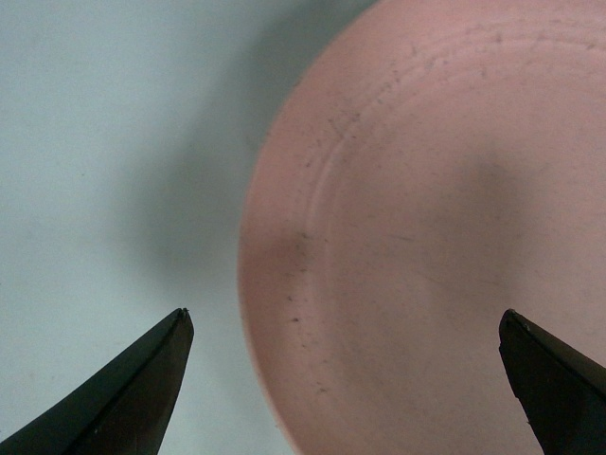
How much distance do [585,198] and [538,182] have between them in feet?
0.066

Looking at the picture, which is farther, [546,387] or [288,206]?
[288,206]

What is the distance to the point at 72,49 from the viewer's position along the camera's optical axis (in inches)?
6.95

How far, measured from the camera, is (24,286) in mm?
175

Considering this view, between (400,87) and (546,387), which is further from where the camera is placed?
(400,87)

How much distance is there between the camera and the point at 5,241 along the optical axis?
0.176m

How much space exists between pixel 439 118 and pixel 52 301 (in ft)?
0.632

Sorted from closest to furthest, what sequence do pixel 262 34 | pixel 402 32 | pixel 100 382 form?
pixel 100 382 < pixel 402 32 < pixel 262 34

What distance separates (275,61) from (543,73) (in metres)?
0.114

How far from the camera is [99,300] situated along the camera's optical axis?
0.566 feet

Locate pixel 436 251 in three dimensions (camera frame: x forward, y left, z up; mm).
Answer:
(159, -56, -8)

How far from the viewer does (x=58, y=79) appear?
0.580ft

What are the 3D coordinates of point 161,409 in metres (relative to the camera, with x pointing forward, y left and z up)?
(0.085, 0.032, -0.040)

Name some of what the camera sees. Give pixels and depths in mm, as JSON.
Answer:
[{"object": "pink plate", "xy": [426, 238], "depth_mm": 159}]

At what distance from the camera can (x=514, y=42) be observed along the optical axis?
152mm

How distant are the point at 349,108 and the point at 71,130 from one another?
129mm

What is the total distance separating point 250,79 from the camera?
17.0cm

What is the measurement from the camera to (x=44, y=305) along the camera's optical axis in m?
0.174
